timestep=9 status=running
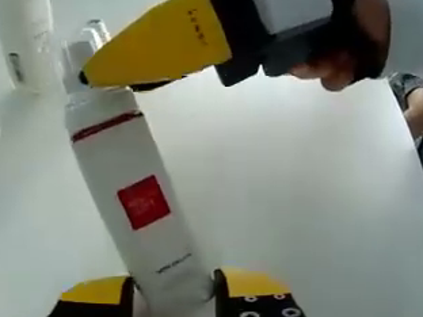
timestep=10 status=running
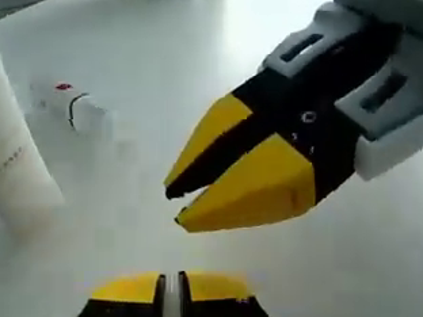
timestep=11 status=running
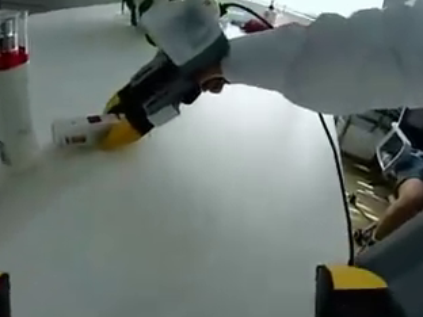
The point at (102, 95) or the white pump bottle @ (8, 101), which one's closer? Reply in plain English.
It looks like the white pump bottle @ (8, 101) is nearer.
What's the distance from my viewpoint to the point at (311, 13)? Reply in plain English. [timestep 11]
Depth: 202.5 cm.
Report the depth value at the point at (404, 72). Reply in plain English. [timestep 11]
It's about 22.8 cm away.
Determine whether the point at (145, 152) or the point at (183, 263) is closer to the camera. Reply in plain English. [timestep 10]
That's the point at (183, 263).
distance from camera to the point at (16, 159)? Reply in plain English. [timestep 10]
About 11.6 cm.
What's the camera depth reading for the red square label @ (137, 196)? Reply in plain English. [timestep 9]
It's 9.5 cm away.
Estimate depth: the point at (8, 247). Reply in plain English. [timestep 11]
The depth is 18.4 cm.
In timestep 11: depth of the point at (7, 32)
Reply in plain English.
It's about 17.7 cm away.
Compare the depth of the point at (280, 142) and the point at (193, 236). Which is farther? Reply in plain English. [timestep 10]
The point at (193, 236) is deeper.
